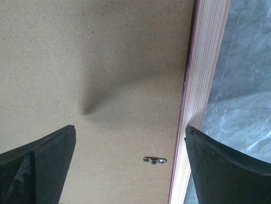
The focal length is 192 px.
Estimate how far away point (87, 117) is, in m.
0.17
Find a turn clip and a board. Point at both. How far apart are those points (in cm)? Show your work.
Turn clip: pixel (155, 159), depth ≈ 19.3 cm
Board: pixel (56, 66), depth ≈ 14.0 cm
Difference across the image ≈ 11.3 cm
Depth difference = 19.3 − 14.0 = 5.3 cm
Total distance = √(difference across the image² + depth difference²) = √(11.3² + 5.3²) = 12.5 cm
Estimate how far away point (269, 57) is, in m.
0.13
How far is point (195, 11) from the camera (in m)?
0.11
